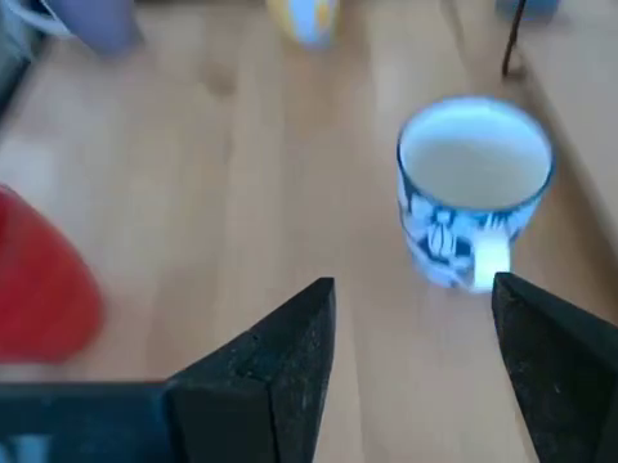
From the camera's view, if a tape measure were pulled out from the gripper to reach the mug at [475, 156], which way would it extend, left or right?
right

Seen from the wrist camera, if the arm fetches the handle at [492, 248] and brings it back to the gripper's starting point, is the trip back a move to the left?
yes

